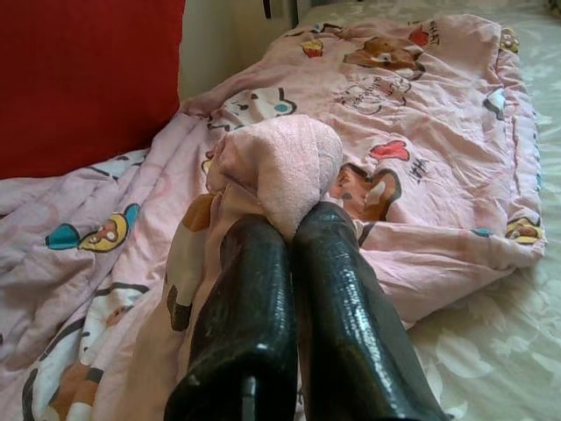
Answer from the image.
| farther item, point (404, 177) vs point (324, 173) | Point (404, 177) |
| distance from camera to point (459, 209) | 46.2 centimetres |
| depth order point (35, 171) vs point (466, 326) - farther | Point (35, 171) |
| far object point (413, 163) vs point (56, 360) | Point (413, 163) |
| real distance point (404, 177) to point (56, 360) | 48.2 centimetres |
